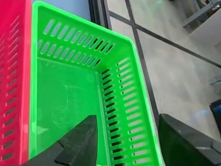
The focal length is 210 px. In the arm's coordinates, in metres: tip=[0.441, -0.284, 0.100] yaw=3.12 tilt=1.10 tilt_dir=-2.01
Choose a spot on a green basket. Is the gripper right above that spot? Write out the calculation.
Green basket: at (127, 105)
Where the gripper would land: (47, 164)
Gap right in the picture ≈ 0.062 m
Gap up in the picture ≈ 0.063 m
Picture right, in the arm's axes = (cos(yaw), sin(yaw)) = (cos(3.12), sin(3.12)) = (-1.000, 0.022)
Picture up, in the arm's axes = (-sin(yaw), cos(yaw)) = (-0.022, -1.000)
Move = gap right × picture right + gap up × picture up = 0.062 × (-1.000, 0.022) + 0.063 × (-0.022, -1.000) = (-0.063, -0.062) m
Goal = tip + move = (0.441, -0.284) + (-0.063, -0.062) = (0.378, -0.346) m
Length of the move = √((-0.063)² + (-0.062)²) = 0.088 m
Lined up (within 0.02 m)? 0.088 ≥ 0.02, so no
